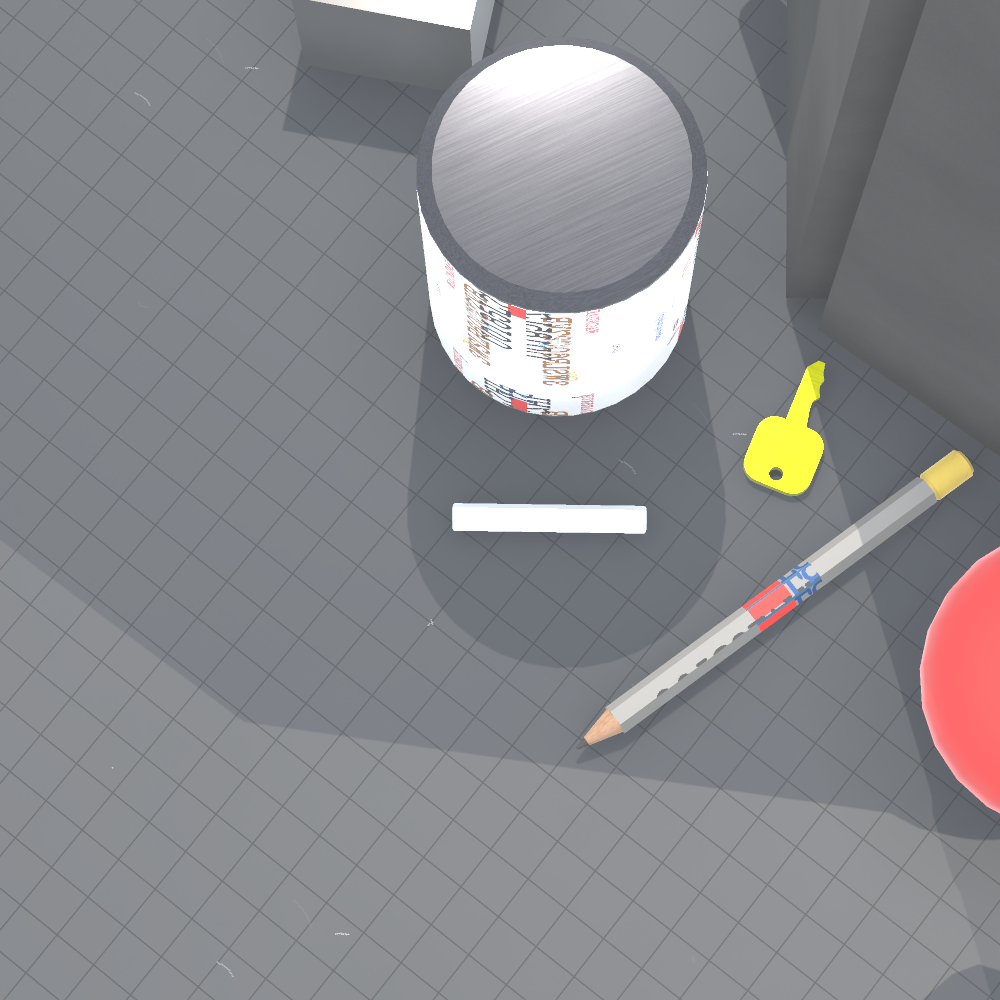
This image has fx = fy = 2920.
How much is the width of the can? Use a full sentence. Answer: Side to side, the width of the can is about 7.0 centimeters.
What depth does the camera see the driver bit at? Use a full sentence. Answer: The estimated depth of the driver bit from the camera is 82.3 centimeters.
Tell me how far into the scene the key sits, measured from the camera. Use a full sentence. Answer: From where the picture was taken, the key is about 83.2 centimeters away.
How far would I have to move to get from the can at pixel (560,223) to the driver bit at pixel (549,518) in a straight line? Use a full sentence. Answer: Measured in 3D, the distance from the can at pixel (560,223) to the driver bit at pixel (549,518) is 11.6 centimeters.
